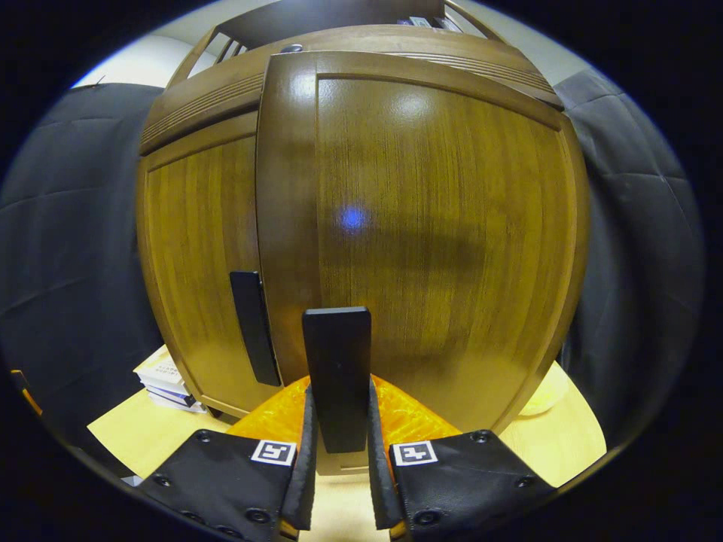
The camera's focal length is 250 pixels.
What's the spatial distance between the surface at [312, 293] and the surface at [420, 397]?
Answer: approx 123 mm
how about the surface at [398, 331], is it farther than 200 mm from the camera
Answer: No.
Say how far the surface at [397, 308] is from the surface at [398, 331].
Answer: Roughly 18 mm in a straight line.
